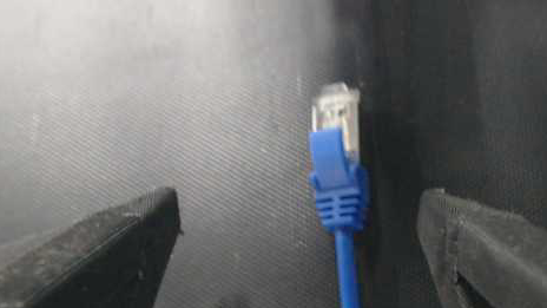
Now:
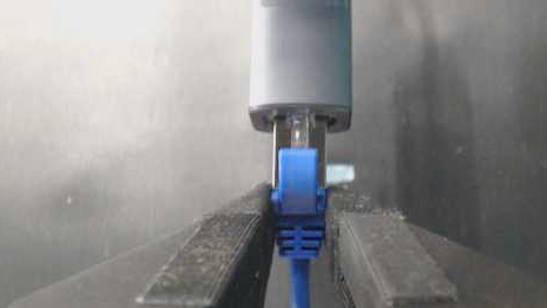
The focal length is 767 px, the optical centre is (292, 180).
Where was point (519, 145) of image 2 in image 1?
out of view
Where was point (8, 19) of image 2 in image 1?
out of view
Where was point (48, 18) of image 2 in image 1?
out of view
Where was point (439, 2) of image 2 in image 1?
out of view
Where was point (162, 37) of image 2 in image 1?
out of view
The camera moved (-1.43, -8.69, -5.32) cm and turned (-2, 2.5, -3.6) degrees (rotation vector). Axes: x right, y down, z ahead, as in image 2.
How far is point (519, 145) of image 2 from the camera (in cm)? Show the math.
In image 1: out of view, so can't triangulate
Estimated depth ≈ 26.1 cm
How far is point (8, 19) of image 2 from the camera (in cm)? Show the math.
In image 1: out of view, so can't triangulate
Estimated depth ≈ 29.7 cm
